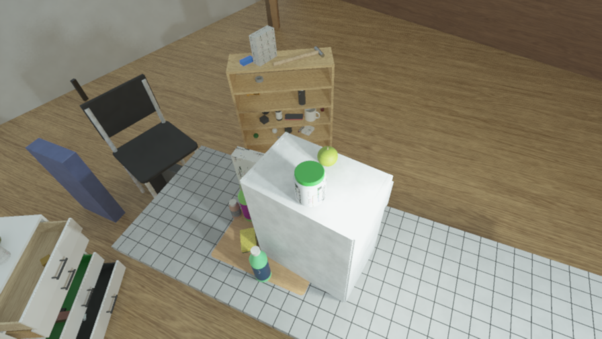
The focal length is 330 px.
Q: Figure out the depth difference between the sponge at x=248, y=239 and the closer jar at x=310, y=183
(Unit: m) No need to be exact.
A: 0.5 metres
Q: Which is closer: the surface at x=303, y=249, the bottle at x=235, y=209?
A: The surface at x=303, y=249
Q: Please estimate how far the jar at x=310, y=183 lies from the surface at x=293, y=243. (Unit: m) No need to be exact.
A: 0.3 metres
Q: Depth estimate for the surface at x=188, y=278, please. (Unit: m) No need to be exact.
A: 1.2 metres
